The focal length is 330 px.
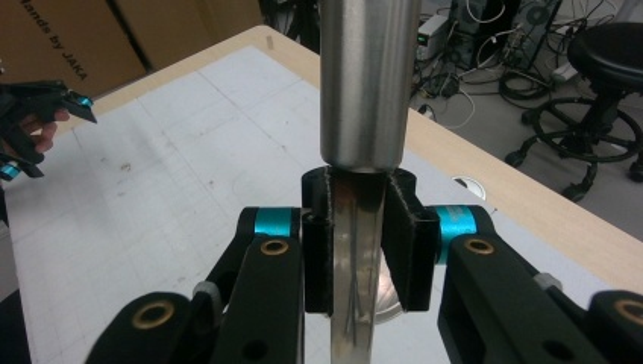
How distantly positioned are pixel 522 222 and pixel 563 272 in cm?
7.7

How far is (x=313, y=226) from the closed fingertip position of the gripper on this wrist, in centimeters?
3.7

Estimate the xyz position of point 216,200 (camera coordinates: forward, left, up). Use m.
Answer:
(0.454, 0.145, -0.027)

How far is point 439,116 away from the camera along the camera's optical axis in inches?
57.71

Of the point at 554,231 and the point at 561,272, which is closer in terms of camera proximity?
the point at 561,272

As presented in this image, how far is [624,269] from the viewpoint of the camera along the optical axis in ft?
1.15

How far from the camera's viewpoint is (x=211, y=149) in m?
0.52

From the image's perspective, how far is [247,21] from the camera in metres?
2.08

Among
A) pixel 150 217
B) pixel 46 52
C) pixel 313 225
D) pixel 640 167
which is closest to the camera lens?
pixel 313 225

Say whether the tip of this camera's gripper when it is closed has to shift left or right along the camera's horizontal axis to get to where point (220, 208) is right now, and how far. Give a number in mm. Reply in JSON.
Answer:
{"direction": "left", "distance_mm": 144}

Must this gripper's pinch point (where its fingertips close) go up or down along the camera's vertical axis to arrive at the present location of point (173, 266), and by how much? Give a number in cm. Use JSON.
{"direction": "down", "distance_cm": 9.6}

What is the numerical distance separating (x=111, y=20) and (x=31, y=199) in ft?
5.15

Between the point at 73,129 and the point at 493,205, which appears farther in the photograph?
the point at 73,129

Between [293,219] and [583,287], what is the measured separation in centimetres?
37.9

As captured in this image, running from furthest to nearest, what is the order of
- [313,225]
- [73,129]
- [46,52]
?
[46,52] > [73,129] > [313,225]

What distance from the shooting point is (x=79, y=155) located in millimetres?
548

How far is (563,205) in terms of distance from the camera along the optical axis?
0.41m

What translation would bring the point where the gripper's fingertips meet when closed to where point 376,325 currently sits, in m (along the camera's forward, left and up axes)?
(0.216, -0.047, -0.137)

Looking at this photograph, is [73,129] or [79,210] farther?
[73,129]

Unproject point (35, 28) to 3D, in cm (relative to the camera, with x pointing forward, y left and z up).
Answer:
(148.7, 129.4, 69.5)

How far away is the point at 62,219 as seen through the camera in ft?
1.52

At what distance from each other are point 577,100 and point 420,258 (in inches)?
60.65

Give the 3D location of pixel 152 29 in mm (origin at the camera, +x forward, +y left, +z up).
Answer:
(1750, 902, 812)

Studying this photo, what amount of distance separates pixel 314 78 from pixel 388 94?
1.910 ft

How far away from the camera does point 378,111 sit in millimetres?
81

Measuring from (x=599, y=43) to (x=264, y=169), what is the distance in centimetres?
103.7

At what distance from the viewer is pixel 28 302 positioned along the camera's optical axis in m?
0.39
